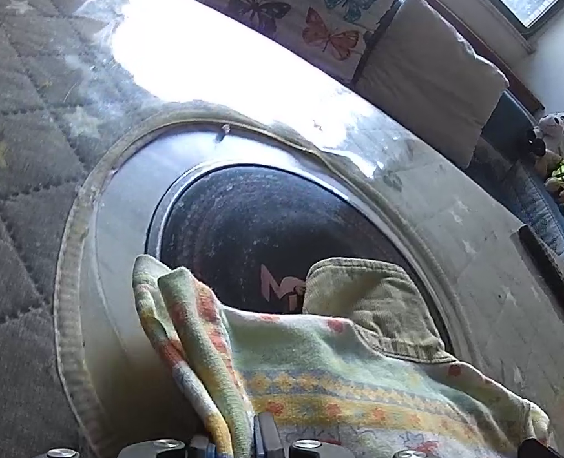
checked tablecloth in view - no
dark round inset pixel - (251, 214)
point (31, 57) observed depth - 0.261m
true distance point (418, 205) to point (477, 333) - 0.138m
